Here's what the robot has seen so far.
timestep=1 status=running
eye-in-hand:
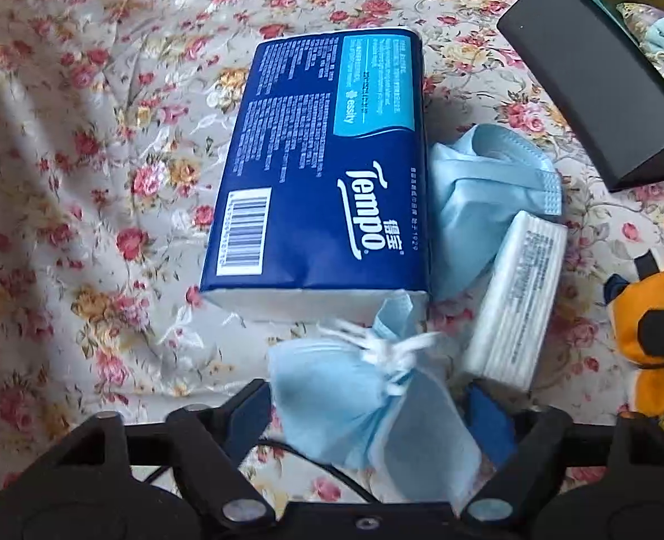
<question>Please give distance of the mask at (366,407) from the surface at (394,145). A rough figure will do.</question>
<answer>11 centimetres</answer>
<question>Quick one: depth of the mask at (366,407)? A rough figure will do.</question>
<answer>11 centimetres</answer>
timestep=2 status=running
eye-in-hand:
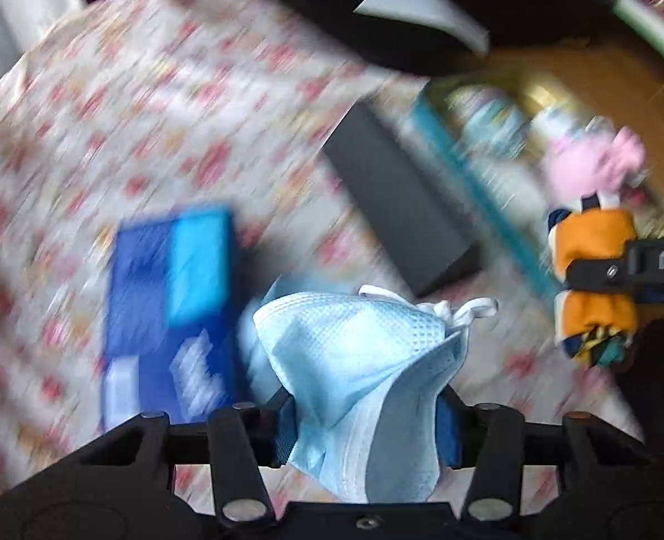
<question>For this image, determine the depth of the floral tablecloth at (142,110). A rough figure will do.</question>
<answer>41 centimetres</answer>
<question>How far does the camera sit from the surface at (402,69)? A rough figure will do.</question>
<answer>62 centimetres</answer>
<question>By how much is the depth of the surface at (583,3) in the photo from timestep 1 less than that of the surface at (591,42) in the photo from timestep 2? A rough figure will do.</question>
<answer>93 centimetres</answer>
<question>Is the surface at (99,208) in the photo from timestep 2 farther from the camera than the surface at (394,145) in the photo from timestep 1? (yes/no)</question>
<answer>yes</answer>
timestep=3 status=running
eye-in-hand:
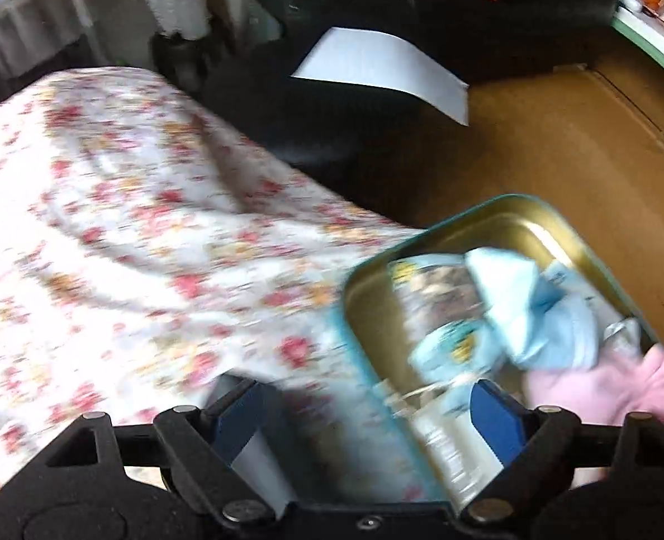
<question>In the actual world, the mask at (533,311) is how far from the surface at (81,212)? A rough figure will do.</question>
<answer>38 centimetres</answer>
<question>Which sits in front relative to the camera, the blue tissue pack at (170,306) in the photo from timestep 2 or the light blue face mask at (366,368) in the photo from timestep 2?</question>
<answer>the light blue face mask</answer>
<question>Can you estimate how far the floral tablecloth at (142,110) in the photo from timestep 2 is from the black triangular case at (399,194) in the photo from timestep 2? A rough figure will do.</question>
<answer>31 centimetres</answer>
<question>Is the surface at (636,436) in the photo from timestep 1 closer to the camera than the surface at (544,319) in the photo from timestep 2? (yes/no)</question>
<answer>yes</answer>
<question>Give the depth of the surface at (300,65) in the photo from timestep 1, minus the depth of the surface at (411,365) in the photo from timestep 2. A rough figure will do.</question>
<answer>8 centimetres</answer>
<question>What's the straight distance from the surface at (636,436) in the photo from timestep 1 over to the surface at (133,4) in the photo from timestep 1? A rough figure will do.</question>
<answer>51 centimetres</answer>
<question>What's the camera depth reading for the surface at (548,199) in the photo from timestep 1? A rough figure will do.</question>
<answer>16 centimetres</answer>
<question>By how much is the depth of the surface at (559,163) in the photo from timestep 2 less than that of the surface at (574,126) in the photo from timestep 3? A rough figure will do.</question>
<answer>55 centimetres</answer>
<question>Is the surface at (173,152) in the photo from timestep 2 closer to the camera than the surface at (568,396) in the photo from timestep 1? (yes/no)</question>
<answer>no</answer>
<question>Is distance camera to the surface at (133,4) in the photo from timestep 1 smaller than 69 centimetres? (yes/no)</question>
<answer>yes</answer>
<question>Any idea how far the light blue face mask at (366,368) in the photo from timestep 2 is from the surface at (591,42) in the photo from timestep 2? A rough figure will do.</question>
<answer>161 centimetres</answer>
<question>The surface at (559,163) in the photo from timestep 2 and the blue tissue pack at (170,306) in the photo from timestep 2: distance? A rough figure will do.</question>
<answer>35 centimetres</answer>
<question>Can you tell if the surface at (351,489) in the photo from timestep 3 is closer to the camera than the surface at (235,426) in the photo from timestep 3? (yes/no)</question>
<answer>no</answer>
